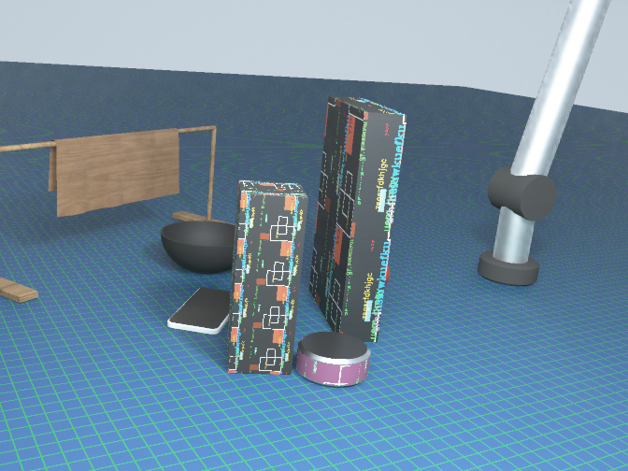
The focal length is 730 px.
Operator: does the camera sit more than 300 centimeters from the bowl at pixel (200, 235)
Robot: Nope.
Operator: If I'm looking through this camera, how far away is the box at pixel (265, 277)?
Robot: 80.7 centimeters.
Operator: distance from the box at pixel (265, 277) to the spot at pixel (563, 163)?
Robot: 215.3 centimeters.
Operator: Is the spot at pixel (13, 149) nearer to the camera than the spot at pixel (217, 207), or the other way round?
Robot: The spot at pixel (13, 149).
